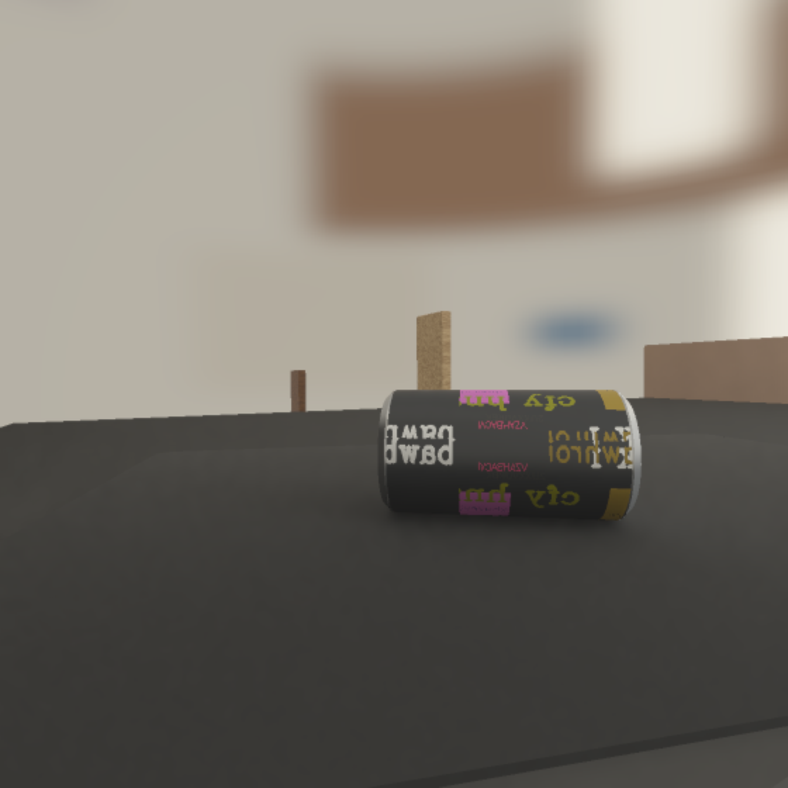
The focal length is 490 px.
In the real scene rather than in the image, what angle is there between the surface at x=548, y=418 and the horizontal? 51 degrees
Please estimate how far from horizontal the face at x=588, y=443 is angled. 73 degrees
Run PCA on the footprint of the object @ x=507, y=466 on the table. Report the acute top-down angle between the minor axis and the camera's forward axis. 9 degrees
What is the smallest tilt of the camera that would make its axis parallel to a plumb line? 88 degrees
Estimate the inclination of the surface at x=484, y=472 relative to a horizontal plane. 82 degrees
